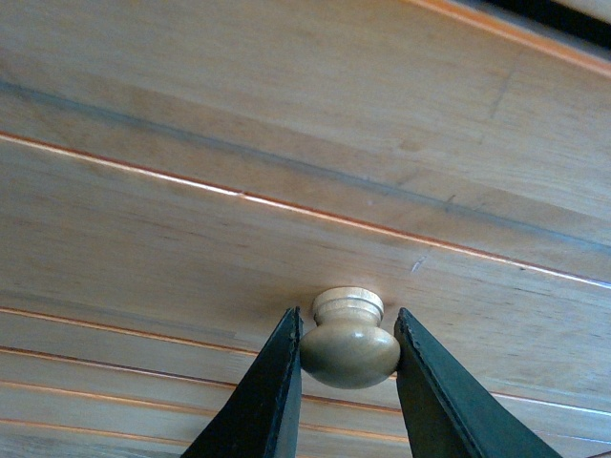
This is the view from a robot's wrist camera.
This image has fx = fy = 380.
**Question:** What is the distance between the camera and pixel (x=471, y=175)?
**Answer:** Roughly 6.8 cm from the viewpoint.

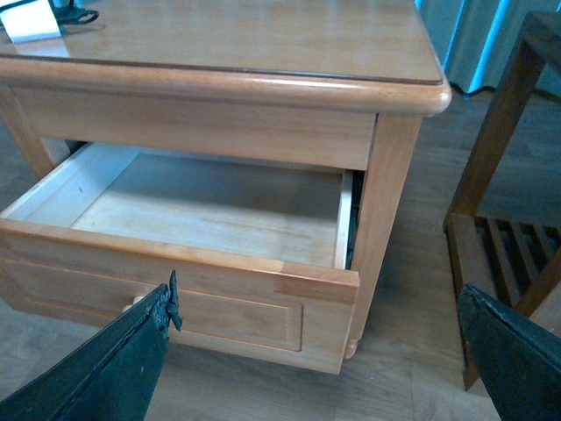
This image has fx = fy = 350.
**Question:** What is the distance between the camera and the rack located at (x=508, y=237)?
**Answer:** Roughly 76.2 cm from the viewpoint.

